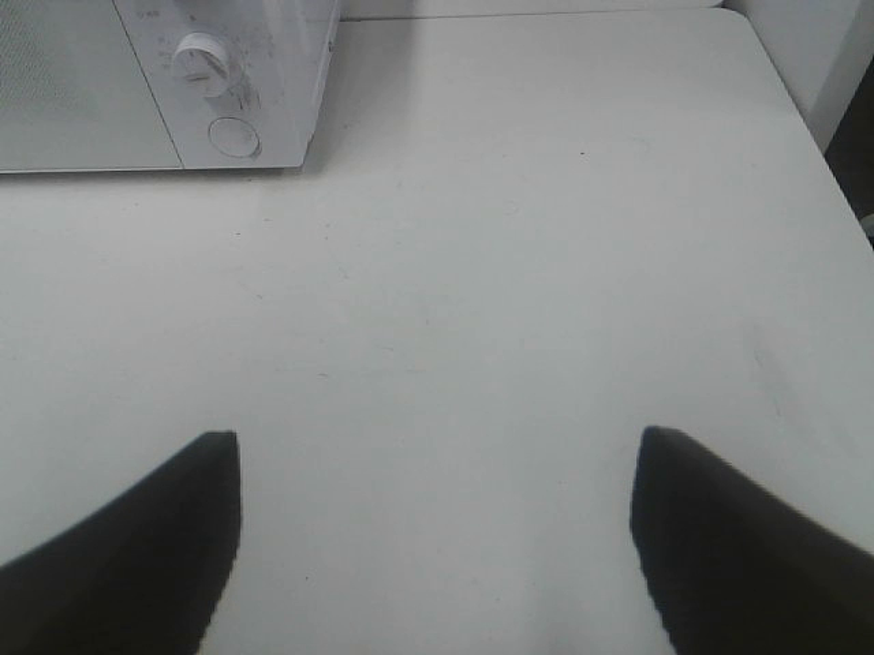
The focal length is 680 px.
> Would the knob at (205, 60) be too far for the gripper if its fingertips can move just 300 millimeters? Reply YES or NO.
YES
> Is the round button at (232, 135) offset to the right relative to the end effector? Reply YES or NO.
NO
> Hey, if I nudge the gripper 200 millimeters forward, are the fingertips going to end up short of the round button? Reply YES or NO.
YES
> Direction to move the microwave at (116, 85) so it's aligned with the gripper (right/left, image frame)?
right
